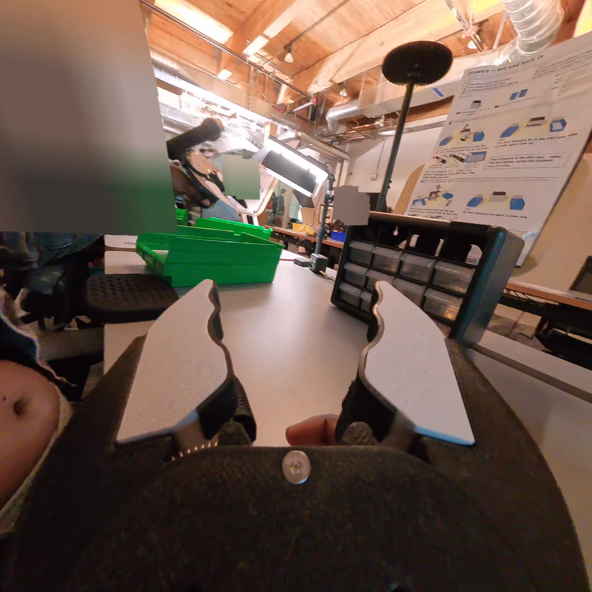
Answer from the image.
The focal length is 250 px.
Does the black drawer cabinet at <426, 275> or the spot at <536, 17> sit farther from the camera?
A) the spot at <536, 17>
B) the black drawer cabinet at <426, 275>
A

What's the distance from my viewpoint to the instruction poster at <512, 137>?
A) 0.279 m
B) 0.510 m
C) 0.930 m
B

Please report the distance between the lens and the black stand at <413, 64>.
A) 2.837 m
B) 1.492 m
B

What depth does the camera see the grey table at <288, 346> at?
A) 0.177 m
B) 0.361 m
B

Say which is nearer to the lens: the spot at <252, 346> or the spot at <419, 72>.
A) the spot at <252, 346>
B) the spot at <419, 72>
A

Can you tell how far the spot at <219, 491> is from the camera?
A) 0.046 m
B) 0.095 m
A

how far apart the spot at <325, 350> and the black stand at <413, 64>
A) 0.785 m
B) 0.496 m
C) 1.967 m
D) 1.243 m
C

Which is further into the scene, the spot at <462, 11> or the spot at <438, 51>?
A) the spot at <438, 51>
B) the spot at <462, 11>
B

